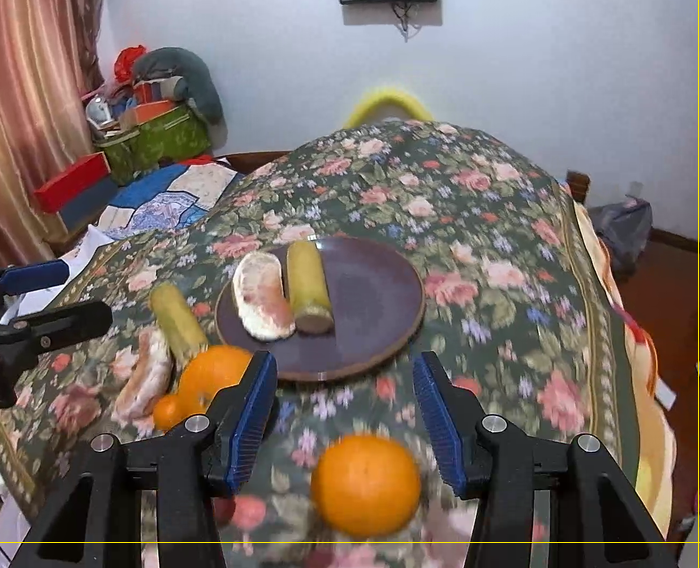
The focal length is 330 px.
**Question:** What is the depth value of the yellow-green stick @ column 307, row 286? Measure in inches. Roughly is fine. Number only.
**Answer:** 11

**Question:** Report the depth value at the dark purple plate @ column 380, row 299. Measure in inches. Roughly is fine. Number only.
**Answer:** 12

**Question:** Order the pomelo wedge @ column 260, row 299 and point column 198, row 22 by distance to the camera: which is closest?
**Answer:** pomelo wedge @ column 260, row 299

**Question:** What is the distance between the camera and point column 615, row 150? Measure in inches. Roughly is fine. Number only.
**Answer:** 43

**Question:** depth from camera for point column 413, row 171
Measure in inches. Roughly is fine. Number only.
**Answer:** 21

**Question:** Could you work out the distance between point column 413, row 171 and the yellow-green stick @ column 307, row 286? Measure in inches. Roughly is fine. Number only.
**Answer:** 13

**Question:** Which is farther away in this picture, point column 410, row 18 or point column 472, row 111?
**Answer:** point column 472, row 111

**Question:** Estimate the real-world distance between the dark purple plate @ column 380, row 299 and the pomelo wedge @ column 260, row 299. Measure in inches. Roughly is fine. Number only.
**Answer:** 4

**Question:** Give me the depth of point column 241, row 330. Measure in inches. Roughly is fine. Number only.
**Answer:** 11

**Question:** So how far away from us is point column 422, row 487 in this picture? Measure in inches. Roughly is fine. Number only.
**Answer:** 7

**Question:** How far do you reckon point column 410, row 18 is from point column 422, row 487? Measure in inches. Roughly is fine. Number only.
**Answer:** 58

